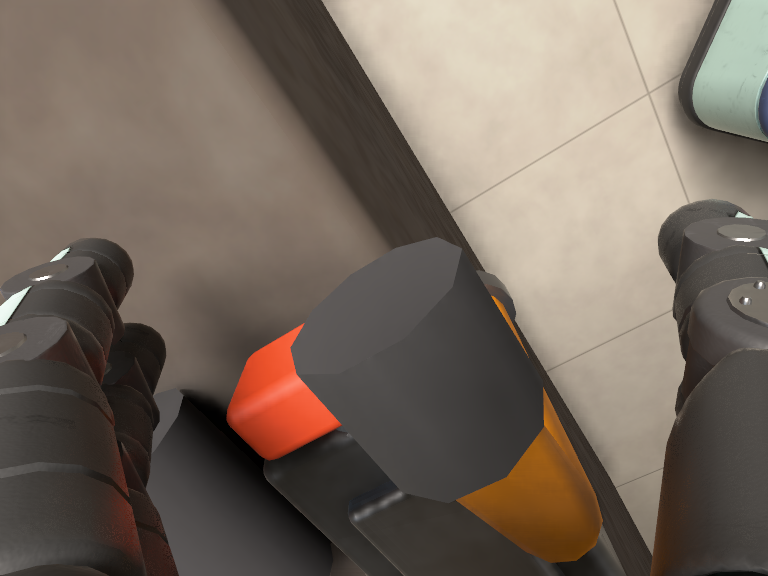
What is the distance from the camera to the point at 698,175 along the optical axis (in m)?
0.925

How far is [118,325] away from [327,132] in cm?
13.3

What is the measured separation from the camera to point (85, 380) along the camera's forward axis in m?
0.084

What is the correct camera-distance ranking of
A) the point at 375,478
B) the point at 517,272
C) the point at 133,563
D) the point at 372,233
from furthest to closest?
the point at 517,272, the point at 372,233, the point at 375,478, the point at 133,563

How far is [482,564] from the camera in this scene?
0.532 feet

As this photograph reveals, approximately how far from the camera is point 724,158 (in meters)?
0.911

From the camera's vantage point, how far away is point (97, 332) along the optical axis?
107mm

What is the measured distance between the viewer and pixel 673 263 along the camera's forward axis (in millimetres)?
135

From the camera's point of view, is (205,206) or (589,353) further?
(589,353)

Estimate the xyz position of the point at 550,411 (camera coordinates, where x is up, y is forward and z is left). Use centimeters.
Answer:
(-2.5, 9.7, -3.3)

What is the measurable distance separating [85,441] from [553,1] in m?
0.929

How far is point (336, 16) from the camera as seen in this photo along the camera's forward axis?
798mm

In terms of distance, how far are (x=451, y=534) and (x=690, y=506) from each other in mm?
109

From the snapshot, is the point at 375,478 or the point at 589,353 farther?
the point at 589,353

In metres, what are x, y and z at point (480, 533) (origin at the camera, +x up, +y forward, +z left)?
(-0.078, 0.155, -0.031)

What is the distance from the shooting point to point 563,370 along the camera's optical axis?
3.685ft

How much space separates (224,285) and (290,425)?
0.362 ft

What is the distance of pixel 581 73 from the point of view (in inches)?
33.16

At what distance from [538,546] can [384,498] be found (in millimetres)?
83

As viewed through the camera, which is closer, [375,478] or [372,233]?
[375,478]

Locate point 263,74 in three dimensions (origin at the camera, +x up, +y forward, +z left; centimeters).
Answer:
(8.0, 18.4, 4.5)

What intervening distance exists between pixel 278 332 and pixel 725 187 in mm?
1022

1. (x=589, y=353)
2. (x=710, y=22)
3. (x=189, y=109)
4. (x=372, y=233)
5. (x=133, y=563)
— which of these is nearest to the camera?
(x=133, y=563)
